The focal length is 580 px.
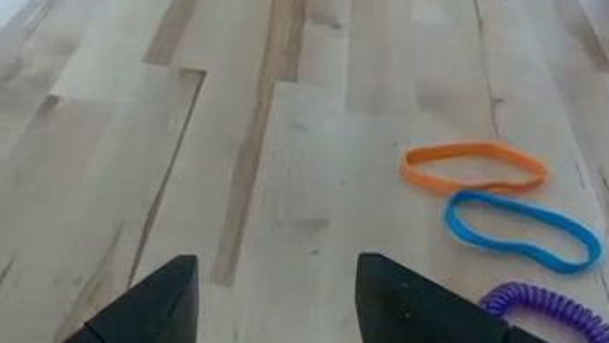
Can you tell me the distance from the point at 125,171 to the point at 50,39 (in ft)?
0.460

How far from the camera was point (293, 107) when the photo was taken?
346 mm

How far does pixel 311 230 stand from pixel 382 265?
0.179 m

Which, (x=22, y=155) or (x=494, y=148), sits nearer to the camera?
(x=22, y=155)

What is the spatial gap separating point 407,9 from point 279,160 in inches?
7.79

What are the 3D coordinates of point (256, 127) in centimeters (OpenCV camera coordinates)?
(-2.8, -2.5, 32.8)

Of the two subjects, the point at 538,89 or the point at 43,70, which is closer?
the point at 43,70

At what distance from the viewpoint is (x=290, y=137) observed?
326 mm

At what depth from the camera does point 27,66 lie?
34.4cm

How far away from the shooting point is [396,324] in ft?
0.295

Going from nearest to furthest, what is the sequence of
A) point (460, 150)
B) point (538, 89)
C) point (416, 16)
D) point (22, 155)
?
1. point (22, 155)
2. point (460, 150)
3. point (538, 89)
4. point (416, 16)

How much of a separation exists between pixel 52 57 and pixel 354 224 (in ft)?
0.726

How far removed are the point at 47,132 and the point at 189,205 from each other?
0.097 m

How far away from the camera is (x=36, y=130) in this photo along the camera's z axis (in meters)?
0.304

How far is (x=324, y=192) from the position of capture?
0.299 meters

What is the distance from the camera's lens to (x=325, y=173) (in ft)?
1.014

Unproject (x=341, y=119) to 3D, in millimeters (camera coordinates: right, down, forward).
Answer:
(20, -30, 343)

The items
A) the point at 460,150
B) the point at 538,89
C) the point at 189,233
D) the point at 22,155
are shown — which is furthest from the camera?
the point at 538,89

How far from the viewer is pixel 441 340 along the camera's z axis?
7.7cm

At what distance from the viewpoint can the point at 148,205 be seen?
277mm

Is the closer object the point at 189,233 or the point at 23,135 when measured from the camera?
the point at 189,233

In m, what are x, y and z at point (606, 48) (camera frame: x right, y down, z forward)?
(0.211, -0.087, 0.437)

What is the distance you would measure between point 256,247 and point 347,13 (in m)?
0.231
